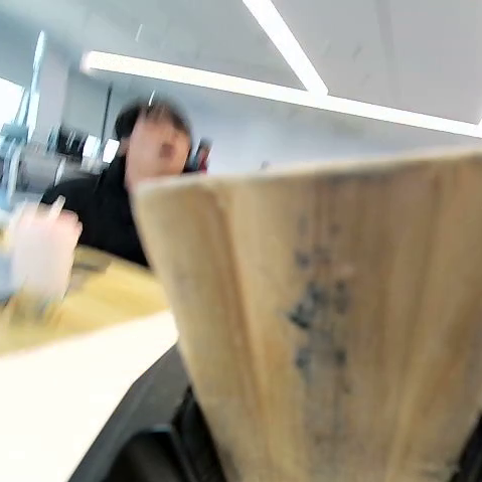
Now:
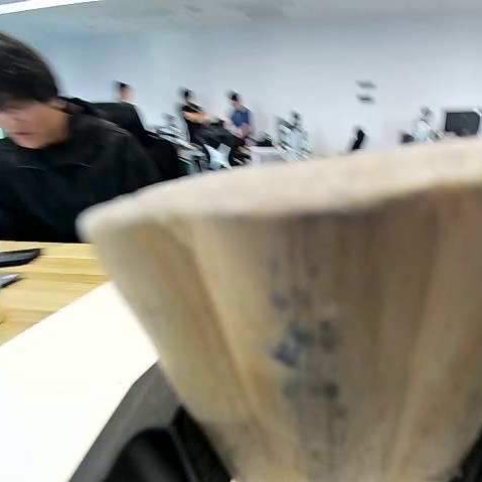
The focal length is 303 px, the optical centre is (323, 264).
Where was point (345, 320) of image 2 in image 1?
moved
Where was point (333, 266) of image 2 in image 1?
moved
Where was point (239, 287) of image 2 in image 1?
moved
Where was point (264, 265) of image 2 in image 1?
moved
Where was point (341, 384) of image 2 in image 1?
moved
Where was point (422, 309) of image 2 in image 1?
moved
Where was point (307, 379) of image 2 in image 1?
moved
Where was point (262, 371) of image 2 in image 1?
moved
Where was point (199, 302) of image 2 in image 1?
moved
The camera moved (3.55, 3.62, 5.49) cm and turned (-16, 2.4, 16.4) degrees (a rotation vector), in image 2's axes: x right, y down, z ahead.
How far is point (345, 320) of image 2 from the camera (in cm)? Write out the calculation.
Same point in image 1: it moved, so can't triangulate
Depth by eye ~ 4.7 cm
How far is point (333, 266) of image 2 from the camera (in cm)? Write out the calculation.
Same point in image 1: it moved, so can't triangulate
Depth by eye ~ 4.5 cm
